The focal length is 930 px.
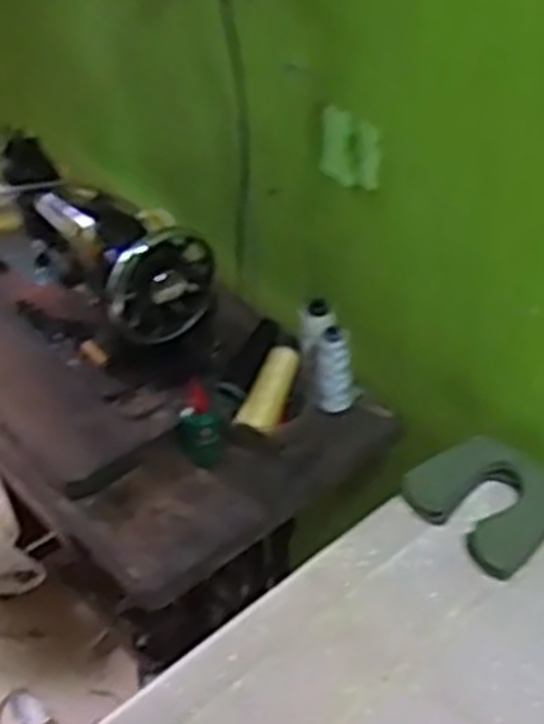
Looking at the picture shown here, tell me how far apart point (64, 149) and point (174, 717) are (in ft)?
3.43

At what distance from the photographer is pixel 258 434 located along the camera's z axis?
1109 millimetres

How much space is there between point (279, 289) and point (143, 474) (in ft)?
1.11

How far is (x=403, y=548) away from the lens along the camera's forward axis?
38.54 inches

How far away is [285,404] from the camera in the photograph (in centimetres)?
113.1

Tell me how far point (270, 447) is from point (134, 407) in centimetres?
17.5

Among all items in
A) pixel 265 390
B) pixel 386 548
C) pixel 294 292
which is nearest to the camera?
pixel 386 548

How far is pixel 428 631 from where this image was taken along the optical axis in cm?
90.1

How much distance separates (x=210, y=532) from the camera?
1.02 meters

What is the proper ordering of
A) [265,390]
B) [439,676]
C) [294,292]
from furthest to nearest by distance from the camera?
[294,292] > [265,390] > [439,676]

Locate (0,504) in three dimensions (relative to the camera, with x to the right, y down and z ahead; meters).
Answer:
(-0.553, 0.294, 1.924)

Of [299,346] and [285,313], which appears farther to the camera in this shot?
[285,313]

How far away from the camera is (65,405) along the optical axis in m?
1.14

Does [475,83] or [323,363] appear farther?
[323,363]

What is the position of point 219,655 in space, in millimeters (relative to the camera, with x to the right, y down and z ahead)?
(-53, 289, 900)

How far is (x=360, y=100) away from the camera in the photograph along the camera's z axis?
1.02 metres

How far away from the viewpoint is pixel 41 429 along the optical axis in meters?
1.12

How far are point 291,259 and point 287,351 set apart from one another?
0.18 meters

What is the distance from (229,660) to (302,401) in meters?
0.36

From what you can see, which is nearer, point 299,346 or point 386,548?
point 386,548

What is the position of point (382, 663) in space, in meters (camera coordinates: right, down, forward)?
(0.107, 0.293, 0.880)

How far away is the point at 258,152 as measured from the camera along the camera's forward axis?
1.17 meters

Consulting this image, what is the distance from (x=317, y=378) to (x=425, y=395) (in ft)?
0.56
